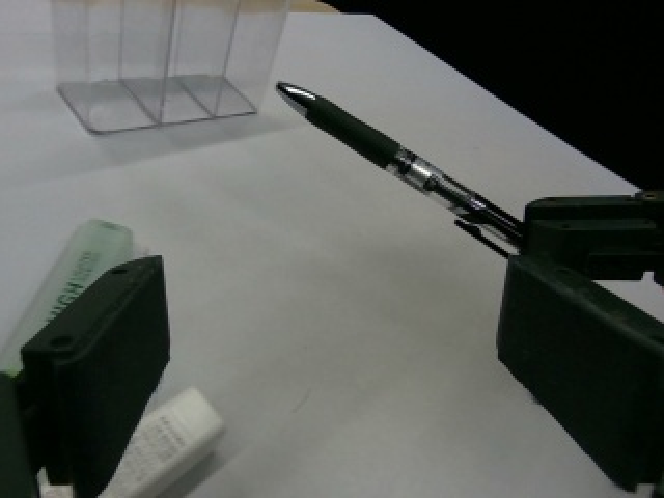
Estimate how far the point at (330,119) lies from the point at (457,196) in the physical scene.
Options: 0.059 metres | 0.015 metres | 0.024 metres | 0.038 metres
0.059 metres
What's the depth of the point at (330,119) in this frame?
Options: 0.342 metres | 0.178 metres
0.178 metres
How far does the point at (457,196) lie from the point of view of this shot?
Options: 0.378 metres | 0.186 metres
0.186 metres
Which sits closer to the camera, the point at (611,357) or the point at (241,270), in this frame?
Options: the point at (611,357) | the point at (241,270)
the point at (611,357)
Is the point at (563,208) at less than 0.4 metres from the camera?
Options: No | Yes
Yes
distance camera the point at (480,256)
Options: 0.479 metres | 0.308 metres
0.308 metres
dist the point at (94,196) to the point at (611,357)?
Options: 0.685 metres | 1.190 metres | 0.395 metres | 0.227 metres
0.227 metres
